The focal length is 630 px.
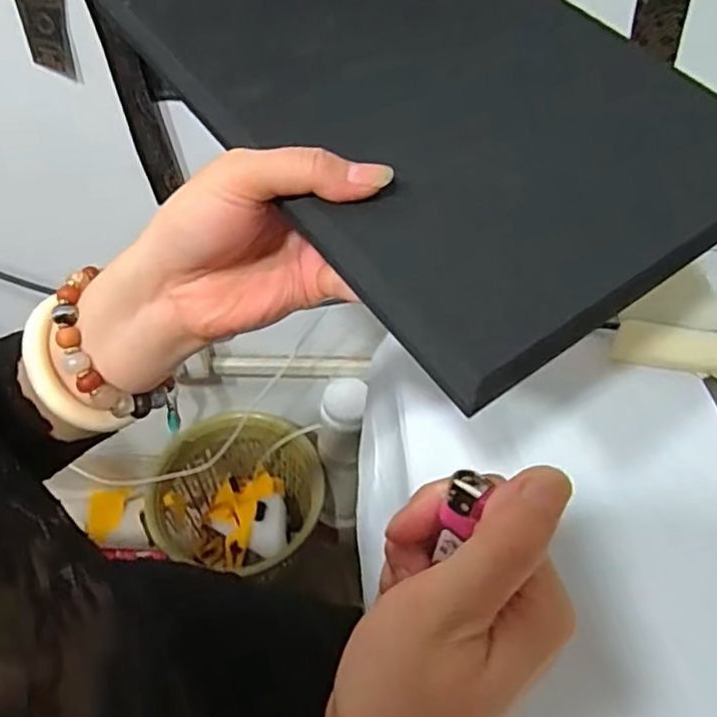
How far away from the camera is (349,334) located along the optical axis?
0.872 metres

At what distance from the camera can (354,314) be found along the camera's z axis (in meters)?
0.838

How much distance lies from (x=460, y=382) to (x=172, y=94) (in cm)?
50.9

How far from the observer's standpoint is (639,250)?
10.36 inches

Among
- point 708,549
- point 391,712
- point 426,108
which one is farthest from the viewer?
point 708,549

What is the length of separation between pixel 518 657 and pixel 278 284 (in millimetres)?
169

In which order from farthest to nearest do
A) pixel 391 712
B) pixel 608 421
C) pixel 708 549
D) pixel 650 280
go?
pixel 608 421, pixel 708 549, pixel 650 280, pixel 391 712

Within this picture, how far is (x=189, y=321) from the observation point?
0.904 ft

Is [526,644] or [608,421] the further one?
[608,421]

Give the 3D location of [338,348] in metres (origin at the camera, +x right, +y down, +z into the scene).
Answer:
(-0.030, -0.017, 0.899)

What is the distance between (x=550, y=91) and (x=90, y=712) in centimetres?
34.0

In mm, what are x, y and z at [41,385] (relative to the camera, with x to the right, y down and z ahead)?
(-164, 13, 321)

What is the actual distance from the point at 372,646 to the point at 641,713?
0.881 feet

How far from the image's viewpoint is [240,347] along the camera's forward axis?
2.946 feet

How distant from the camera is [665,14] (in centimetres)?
54.1

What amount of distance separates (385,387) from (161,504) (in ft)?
1.762

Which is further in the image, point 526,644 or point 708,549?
point 708,549

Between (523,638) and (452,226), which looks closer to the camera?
(523,638)

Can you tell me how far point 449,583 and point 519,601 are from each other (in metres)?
0.026

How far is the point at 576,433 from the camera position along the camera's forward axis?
0.506m

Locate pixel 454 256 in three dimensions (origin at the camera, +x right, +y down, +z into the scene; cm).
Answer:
(3.8, -4.2, 25.7)

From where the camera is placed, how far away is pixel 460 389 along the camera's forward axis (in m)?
0.221

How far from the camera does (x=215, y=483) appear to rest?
3.627 ft
